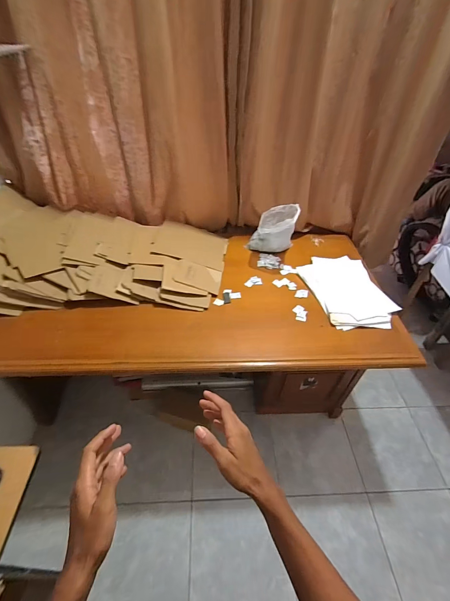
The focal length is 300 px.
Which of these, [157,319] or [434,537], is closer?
[157,319]

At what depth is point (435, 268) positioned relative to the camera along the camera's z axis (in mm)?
1345

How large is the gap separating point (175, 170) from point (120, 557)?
154.0 cm

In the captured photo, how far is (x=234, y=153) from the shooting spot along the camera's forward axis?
1185 millimetres

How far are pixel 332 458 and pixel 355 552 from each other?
0.359m

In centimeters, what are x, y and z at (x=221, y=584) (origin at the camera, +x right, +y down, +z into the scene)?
(-1.4, 105.6, 110.8)

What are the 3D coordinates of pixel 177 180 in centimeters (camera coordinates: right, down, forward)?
(-20.4, -51.5, 127.2)

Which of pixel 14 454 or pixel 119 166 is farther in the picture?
pixel 119 166

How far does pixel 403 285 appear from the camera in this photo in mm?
2333

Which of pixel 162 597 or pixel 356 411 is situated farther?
pixel 356 411

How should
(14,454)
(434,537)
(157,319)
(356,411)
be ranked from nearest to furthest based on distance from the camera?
(14,454) < (157,319) < (434,537) < (356,411)

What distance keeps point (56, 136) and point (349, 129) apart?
3.754 feet

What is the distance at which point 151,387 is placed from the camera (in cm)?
160.9

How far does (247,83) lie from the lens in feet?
3.221

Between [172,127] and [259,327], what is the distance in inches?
31.82

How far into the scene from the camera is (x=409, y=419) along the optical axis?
1.600 meters

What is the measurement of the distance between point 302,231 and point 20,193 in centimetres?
130.4

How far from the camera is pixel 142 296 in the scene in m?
1.114

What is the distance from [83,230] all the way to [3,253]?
0.297 metres

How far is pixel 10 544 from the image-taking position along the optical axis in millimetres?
1191

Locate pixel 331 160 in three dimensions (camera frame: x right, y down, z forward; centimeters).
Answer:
(44.7, -58.7, 124.4)

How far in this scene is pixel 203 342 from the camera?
3.409 ft

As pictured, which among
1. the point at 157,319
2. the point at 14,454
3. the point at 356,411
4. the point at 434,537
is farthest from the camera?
the point at 356,411
